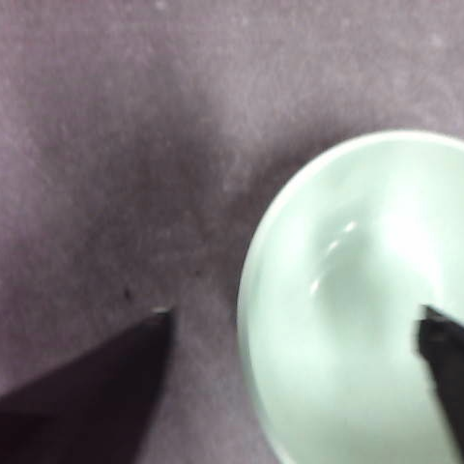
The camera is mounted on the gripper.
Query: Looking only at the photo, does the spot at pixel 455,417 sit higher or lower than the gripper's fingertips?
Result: In the photo, the spot at pixel 455,417 appears lower than the gripper's fingertips.
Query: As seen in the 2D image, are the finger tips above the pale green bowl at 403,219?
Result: No.
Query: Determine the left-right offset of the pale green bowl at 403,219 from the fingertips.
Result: 5.1 cm right to line up with the pale green bowl at 403,219.
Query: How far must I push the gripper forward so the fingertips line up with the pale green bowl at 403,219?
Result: I'd say 8.1 cm.
